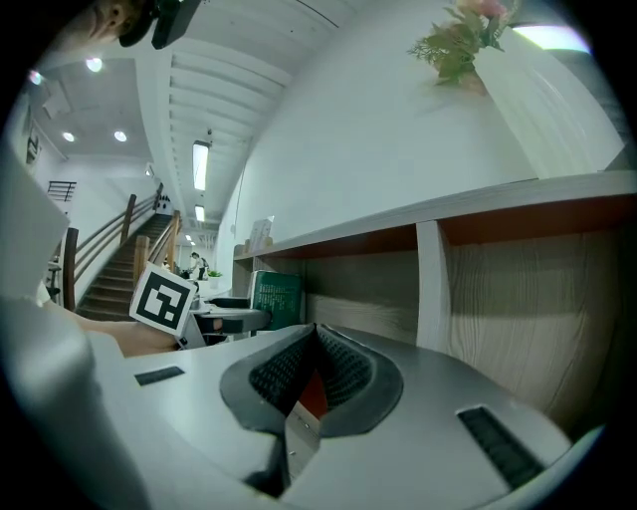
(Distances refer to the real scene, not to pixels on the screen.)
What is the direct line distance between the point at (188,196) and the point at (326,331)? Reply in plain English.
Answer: It's about 4.152 m.
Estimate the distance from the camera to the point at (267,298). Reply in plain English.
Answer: Somewhere near 0.230 m.
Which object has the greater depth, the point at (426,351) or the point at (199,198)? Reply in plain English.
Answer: I think the point at (199,198).
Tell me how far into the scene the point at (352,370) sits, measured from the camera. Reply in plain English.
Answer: It's about 0.069 m away.
